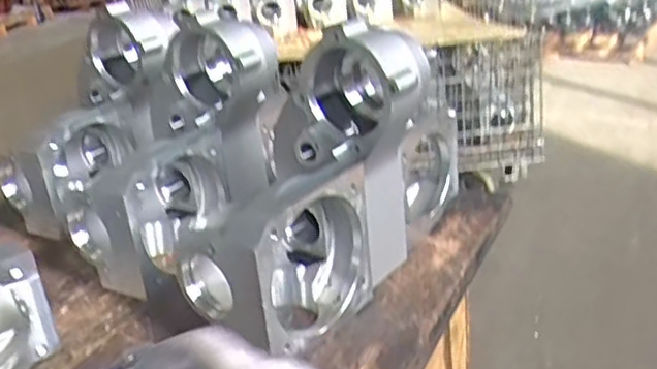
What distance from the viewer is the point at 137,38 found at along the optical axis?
1127 mm

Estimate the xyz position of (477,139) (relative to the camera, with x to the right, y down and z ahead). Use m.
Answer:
(0.468, -0.143, 2.078)

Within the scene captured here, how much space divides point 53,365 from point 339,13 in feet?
6.85

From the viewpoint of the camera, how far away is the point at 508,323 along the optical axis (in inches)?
58.93

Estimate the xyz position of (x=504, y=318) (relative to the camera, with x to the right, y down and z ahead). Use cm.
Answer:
(39.7, 30.3, 149.6)

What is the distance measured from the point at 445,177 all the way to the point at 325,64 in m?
0.32

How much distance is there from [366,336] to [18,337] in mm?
410

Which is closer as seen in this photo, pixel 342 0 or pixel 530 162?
pixel 530 162

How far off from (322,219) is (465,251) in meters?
0.24

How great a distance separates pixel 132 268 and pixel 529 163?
5.140 ft

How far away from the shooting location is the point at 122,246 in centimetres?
84.5

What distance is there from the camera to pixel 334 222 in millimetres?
818

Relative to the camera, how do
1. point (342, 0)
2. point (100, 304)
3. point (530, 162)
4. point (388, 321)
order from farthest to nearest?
point (342, 0), point (530, 162), point (100, 304), point (388, 321)

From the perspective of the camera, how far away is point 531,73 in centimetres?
219.0

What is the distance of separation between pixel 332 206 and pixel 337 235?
40mm

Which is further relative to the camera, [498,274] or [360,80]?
[498,274]

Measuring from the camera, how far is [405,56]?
0.78 metres

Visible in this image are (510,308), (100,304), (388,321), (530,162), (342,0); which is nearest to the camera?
(388,321)

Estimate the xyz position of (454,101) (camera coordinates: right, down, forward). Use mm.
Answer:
(413, -272, 2182)

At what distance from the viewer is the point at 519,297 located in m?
1.52

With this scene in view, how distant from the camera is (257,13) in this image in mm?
2609

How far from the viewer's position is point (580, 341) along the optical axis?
4.959 feet

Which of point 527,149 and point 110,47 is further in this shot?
point 527,149
